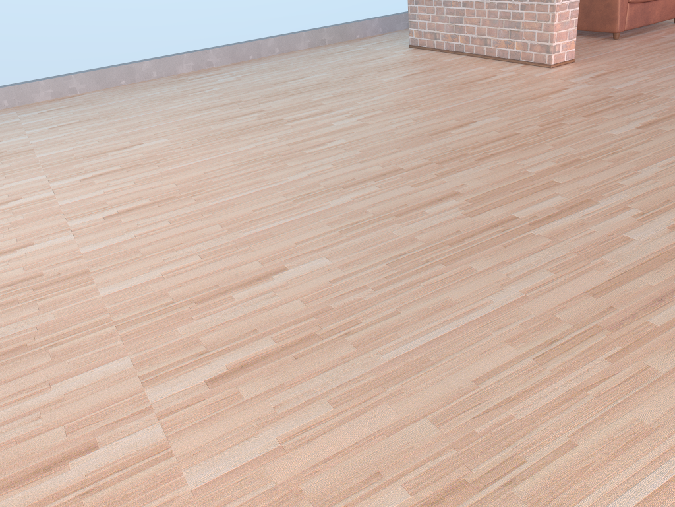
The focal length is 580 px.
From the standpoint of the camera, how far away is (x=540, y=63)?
3574mm

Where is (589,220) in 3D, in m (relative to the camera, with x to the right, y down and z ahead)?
(0.75, -0.10, 1.75)

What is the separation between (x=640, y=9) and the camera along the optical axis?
4.06 metres

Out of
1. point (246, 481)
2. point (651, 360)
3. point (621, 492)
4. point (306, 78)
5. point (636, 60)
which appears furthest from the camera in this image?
point (306, 78)

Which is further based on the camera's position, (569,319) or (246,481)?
(569,319)

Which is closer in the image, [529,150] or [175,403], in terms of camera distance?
[175,403]

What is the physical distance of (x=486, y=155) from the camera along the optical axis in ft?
7.61

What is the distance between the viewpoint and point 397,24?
5.42m

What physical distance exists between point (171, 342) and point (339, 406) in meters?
0.48

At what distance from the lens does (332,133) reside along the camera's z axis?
9.13 ft

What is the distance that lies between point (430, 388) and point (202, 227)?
109 centimetres

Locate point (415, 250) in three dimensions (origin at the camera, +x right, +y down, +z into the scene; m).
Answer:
(0.23, -0.01, 1.69)

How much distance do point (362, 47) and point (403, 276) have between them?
3.72m

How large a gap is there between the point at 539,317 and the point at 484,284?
185mm

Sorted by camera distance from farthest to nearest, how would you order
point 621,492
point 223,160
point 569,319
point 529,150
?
point 223,160
point 529,150
point 569,319
point 621,492

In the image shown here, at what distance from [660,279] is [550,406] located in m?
0.56

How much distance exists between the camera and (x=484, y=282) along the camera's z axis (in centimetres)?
150

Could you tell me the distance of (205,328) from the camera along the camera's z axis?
1446 mm

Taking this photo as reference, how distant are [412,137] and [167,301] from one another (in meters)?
1.45

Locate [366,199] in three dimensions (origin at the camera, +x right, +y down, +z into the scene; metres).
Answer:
(0.10, -0.19, 2.05)

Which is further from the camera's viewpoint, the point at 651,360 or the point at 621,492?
the point at 651,360

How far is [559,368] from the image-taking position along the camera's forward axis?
1195 millimetres

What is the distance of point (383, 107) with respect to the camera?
3.11 m
